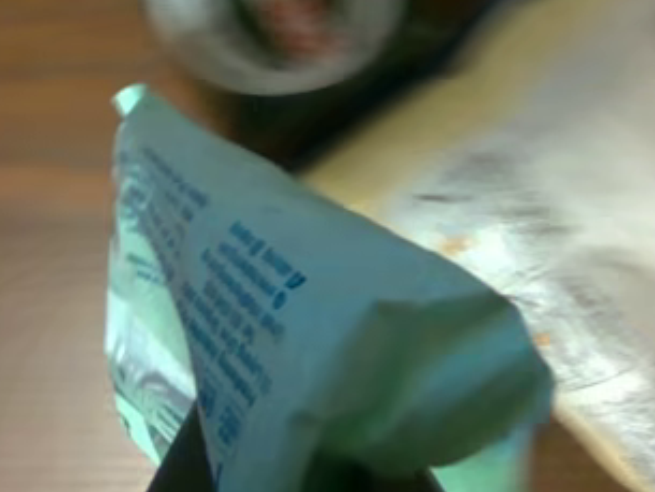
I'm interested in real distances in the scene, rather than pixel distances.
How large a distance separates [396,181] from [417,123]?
1.7 cm

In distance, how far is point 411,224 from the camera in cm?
18.2

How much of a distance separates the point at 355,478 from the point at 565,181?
129 millimetres

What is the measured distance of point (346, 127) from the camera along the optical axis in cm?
19.6

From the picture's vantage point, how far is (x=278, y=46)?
0.175 metres

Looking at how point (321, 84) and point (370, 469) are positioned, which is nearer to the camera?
point (370, 469)

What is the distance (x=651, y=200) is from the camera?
0.182 m

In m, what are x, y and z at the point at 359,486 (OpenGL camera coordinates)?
(0.003, -0.023, -0.069)

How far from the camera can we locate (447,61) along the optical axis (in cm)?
19.3

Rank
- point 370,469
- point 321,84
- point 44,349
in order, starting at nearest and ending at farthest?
point 370,469, point 321,84, point 44,349

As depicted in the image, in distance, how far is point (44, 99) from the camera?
206 millimetres

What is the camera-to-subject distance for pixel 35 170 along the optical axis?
211 mm

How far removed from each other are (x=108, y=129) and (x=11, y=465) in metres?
0.121

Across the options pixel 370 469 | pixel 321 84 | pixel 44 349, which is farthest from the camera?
pixel 44 349

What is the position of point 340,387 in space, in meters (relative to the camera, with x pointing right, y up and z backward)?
(0.001, -0.013, -0.067)

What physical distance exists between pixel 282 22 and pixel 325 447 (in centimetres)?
13.1

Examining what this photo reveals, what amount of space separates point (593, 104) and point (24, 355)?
0.615 feet

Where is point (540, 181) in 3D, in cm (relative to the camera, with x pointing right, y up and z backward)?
(5.3, 1.7, -18.0)

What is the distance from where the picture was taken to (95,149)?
0.688 ft

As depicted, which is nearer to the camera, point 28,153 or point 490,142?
point 490,142

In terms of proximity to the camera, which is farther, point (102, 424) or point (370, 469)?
point (102, 424)

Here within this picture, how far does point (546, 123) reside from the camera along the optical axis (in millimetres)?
178
